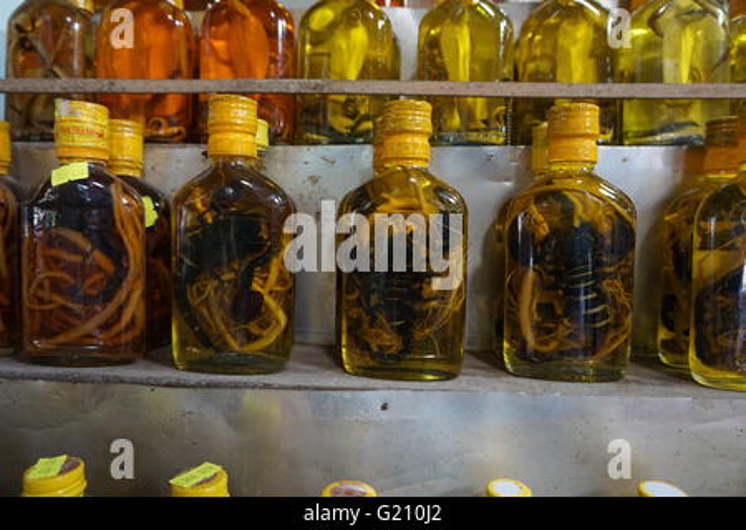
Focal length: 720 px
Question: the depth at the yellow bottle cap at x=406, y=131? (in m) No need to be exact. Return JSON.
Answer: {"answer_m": 0.48}

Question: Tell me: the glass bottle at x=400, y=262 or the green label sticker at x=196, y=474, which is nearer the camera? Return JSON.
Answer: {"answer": "green label sticker"}

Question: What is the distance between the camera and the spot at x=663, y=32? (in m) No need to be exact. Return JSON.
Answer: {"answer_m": 0.59}

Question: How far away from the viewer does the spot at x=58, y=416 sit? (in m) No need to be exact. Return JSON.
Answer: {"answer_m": 0.49}

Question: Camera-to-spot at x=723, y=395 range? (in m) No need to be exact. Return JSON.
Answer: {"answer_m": 0.47}

